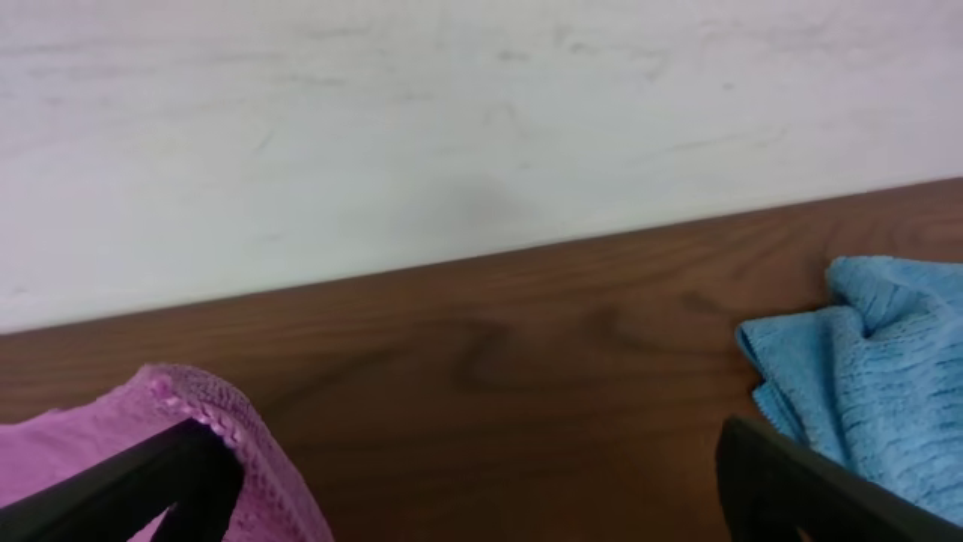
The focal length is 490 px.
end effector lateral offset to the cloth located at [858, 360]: 20.8 cm right
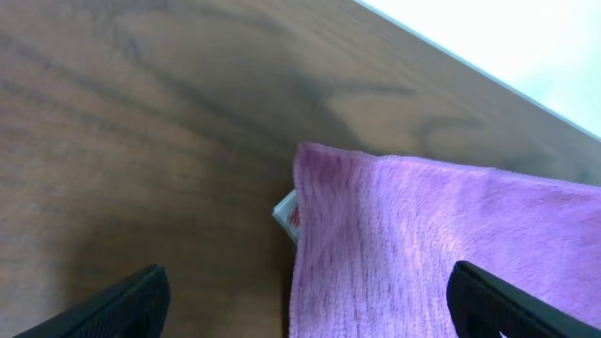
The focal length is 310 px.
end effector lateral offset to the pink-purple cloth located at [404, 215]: 6.2 cm right
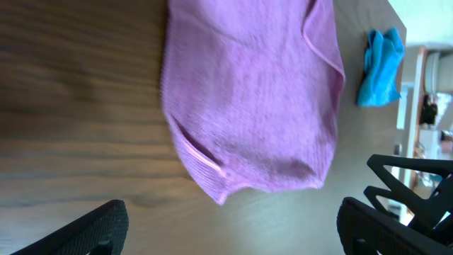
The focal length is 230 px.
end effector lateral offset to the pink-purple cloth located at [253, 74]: 2.6 cm right
